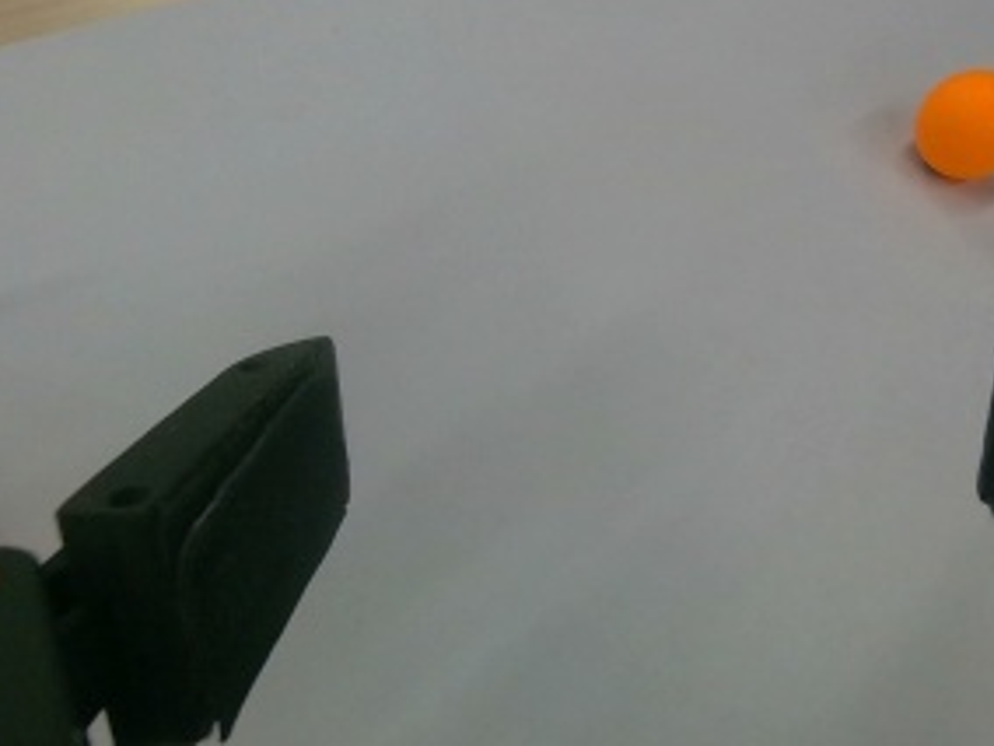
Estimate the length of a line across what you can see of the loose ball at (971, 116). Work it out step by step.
Actual size ≈ 4.1 cm
Edge pixels: (971, 68), (971, 183)
Size in pixels = 183 - 68 = 115 px
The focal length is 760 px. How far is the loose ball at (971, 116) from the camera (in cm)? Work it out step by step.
Depth = focal length * actual size / size in pixels = 760 * 4.1 / 115 = 27.1 cm
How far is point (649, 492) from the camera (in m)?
0.208
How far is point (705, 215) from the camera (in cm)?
27.0
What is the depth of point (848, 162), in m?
0.295
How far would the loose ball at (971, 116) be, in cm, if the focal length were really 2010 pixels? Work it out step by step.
Depth = focal length * actual size / size in pixels = 2010 * 4.1 / 115 = 71.7 cm
